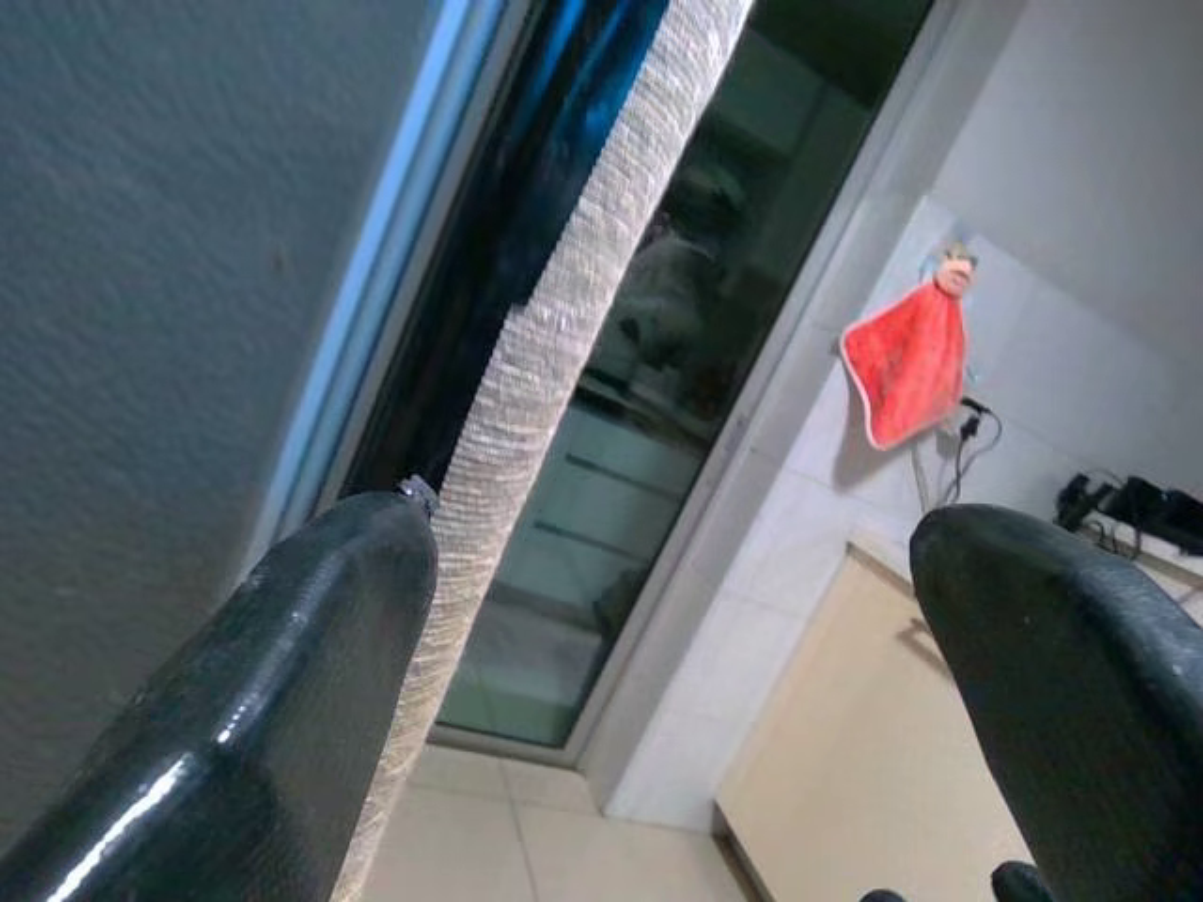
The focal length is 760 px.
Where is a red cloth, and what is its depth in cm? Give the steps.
Pixel: (905, 356)
Edge pixels: (882, 311), (940, 418)
Span in the image = √((940 − 882)² + (418 − 311)²) = 122 px
True span ≈ 18.2 cm
Depth = focal length × true span / span in the image = 760 × 18.2 / 122 = 113.4 cm
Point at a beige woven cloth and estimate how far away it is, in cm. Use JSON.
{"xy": [546, 342], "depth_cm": 12.6}
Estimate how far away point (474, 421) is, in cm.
12.3
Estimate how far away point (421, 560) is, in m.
0.095
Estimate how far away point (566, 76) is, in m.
0.113
